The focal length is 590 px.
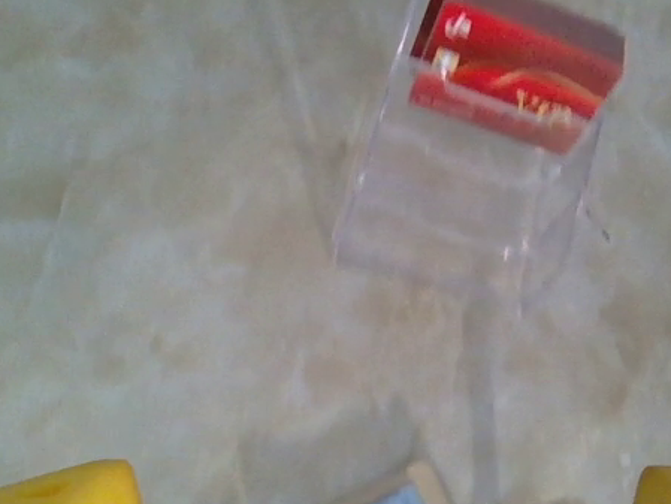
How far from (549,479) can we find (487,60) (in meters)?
0.203

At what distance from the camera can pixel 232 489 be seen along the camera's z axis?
26.0 cm

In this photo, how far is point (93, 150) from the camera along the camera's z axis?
11.62 inches

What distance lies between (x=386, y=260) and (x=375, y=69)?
0.110 meters

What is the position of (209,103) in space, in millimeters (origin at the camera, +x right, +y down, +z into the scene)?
(-64, -75, 310)

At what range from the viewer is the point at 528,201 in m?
0.319

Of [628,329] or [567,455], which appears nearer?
[567,455]

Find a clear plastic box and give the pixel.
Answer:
(452,201)

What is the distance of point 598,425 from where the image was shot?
289 millimetres

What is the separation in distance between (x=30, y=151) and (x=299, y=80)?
0.447ft

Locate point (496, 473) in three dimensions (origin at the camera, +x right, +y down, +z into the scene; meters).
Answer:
(0.079, 0.108, 0.276)

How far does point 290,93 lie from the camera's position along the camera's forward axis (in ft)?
1.044

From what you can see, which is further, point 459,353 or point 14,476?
point 459,353

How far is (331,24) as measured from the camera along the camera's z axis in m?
0.333

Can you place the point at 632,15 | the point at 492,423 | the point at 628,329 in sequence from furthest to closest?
the point at 632,15 → the point at 628,329 → the point at 492,423

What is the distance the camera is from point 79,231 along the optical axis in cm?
28.4

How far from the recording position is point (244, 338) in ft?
0.916

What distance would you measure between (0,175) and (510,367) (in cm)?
26.2
